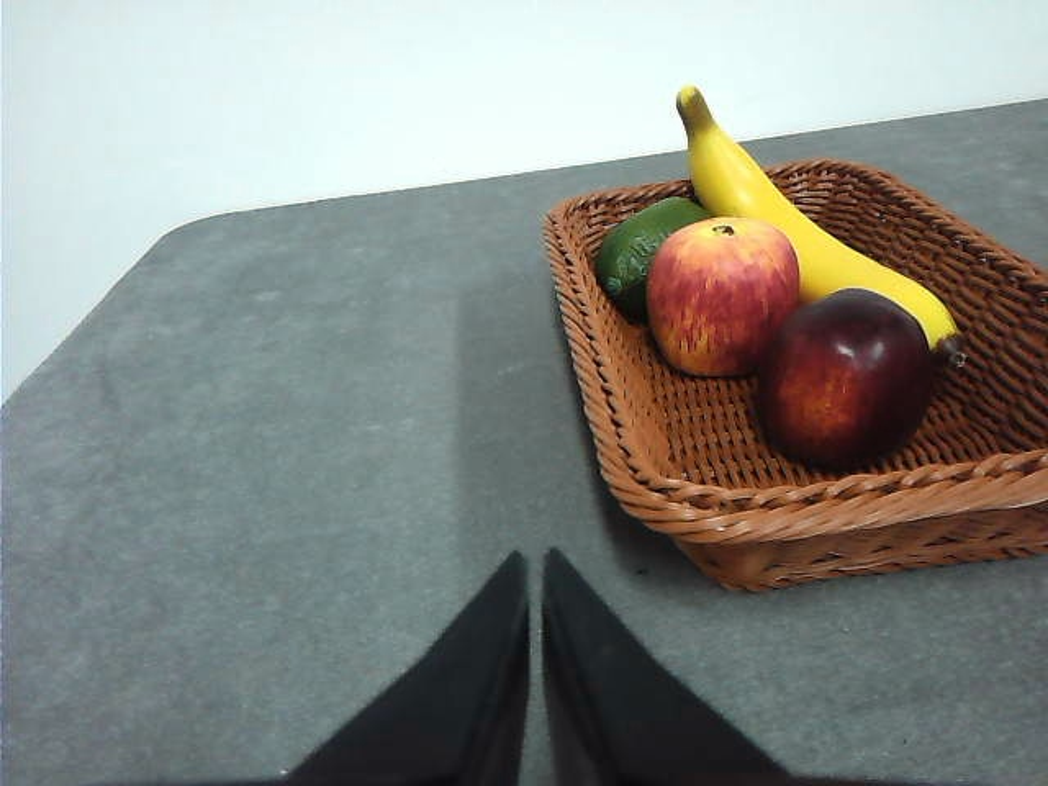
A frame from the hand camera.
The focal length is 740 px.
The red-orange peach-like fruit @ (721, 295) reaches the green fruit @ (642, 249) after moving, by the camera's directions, 2 centimetres left, 3 centimetres up and 7 centimetres forward.
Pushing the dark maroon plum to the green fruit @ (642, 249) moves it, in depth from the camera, farther
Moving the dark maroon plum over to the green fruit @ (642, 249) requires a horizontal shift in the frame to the left.
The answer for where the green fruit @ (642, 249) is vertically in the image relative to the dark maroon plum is up.
